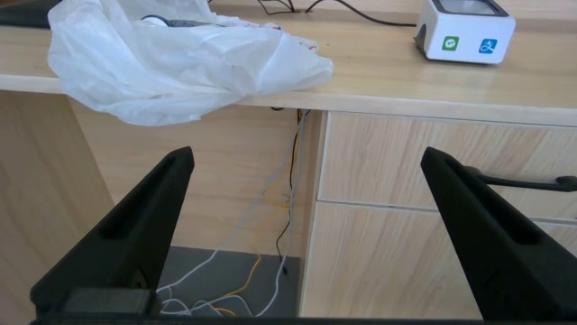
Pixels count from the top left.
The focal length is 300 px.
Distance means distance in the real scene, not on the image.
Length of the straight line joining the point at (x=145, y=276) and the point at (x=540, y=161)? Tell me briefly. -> Looks like 0.417 m.
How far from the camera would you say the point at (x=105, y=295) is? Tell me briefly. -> It's 0.062 m away.
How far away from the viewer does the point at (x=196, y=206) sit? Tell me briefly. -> 1.084 m or so.
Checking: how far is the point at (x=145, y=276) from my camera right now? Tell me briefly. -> The depth is 0.084 m.
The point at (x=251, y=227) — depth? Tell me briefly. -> The point at (x=251, y=227) sits about 1.115 m away.
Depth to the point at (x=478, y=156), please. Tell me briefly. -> That's 0.335 m.
